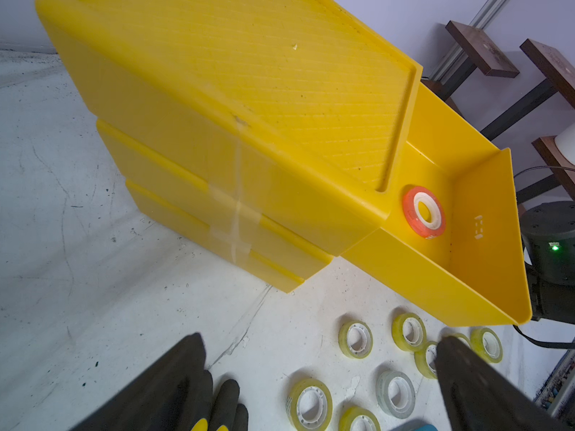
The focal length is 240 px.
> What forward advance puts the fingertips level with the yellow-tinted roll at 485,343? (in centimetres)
19.8 centimetres
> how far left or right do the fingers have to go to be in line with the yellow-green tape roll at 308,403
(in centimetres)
Left by 1.7 centimetres
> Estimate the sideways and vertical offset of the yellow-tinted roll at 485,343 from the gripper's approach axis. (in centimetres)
Right by 26.4 centimetres and down by 26.8 centimetres
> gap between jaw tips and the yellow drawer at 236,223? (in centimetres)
14.0 centimetres
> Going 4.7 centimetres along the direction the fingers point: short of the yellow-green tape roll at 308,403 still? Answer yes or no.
Yes
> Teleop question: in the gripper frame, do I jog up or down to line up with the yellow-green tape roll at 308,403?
Down
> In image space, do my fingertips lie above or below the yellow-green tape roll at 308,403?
Above
